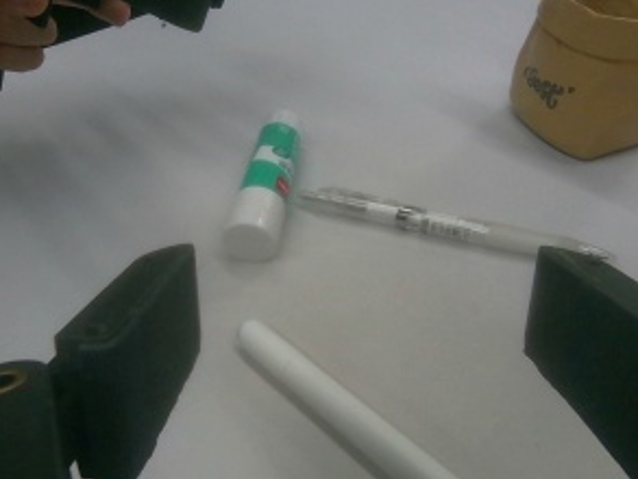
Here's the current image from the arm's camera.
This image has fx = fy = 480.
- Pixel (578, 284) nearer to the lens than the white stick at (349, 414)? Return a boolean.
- true
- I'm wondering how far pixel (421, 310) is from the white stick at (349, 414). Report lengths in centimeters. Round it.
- 6 cm
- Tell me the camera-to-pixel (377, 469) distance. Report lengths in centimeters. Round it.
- 16 cm
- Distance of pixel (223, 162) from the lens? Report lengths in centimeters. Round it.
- 29 cm
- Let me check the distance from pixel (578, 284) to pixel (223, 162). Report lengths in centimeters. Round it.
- 23 cm
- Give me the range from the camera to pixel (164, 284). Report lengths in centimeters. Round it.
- 8 cm
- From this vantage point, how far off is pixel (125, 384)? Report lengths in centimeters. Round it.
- 7 cm
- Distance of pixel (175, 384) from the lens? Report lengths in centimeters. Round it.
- 8 cm
